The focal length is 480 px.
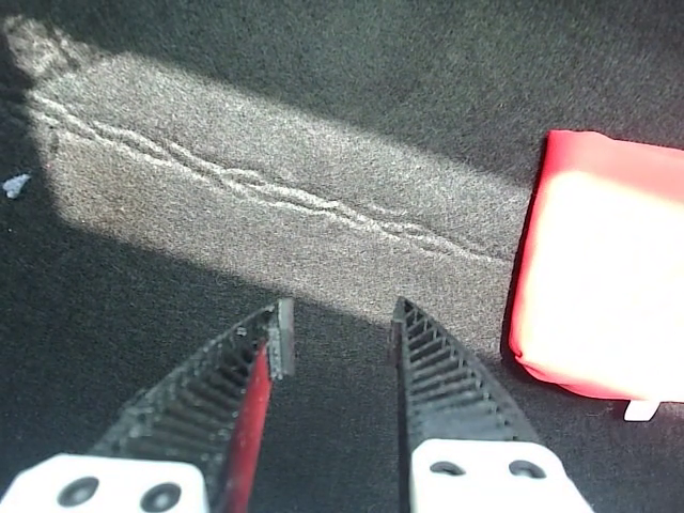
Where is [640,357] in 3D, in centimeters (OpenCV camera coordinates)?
(16.1, 5.6, 25.3)

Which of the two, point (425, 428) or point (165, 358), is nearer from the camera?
point (425, 428)

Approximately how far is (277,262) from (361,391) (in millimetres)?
84

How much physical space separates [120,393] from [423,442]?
0.21 m

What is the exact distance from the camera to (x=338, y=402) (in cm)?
25.9

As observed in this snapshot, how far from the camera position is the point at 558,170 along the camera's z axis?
0.23 meters

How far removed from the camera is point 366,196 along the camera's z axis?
23.5cm

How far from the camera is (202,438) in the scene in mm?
83

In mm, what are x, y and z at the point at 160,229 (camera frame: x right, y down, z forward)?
(-81, -9, 233)

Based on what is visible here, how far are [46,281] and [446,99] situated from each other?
0.21m

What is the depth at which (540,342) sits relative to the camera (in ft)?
0.83

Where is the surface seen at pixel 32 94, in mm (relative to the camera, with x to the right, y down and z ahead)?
(-134, -69, 218)

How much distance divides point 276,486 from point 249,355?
192mm

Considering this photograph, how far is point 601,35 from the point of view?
0.736ft

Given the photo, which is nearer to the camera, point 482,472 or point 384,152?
point 482,472

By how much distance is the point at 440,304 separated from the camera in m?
0.25

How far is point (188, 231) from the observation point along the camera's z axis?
0.23m

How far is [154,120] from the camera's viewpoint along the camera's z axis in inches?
8.72

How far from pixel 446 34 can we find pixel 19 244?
0.22 metres

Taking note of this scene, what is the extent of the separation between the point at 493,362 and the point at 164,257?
0.18m

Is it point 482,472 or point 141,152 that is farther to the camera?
point 141,152
